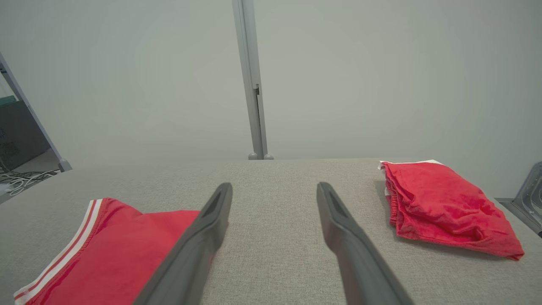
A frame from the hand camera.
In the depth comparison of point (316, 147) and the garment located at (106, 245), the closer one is the garment located at (106, 245).
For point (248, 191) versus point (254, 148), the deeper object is point (254, 148).
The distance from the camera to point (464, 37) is 55.0 cm.
